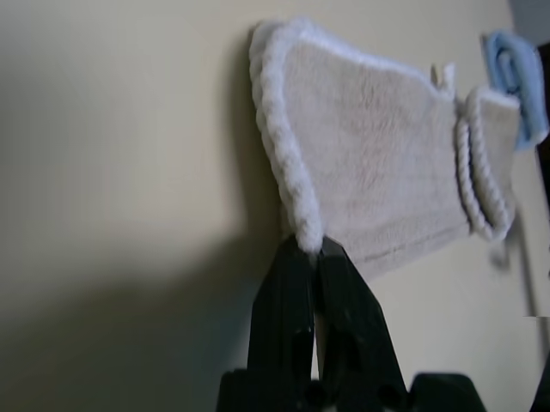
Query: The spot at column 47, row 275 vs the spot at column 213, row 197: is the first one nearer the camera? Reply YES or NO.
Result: YES.
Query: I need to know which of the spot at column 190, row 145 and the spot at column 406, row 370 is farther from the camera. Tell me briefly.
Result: The spot at column 406, row 370, I'd say.
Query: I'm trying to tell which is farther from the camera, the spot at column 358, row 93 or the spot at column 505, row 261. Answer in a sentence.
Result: It's the spot at column 505, row 261.
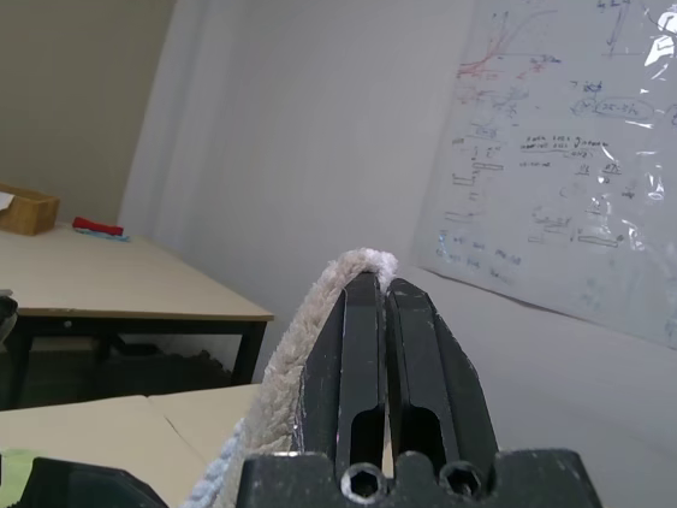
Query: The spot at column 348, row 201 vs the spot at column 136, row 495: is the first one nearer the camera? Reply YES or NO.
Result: NO.
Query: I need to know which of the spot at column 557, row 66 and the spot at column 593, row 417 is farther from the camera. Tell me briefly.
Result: The spot at column 557, row 66, I'd say.
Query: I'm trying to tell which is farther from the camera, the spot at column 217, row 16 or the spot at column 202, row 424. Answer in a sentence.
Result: It's the spot at column 217, row 16.
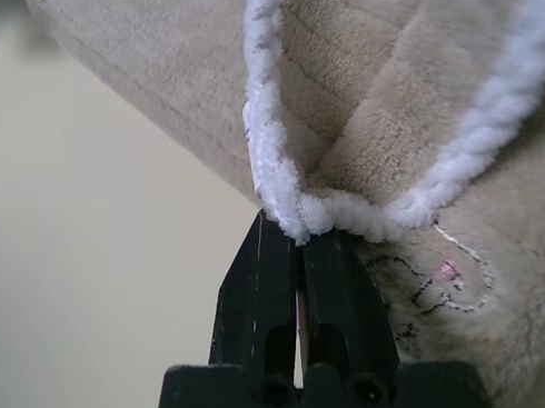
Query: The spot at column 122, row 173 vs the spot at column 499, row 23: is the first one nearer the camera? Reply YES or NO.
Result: NO.
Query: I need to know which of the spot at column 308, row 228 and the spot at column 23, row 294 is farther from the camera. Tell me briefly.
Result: The spot at column 23, row 294, I'd say.
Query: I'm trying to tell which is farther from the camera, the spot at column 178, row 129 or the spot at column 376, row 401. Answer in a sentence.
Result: It's the spot at column 178, row 129.
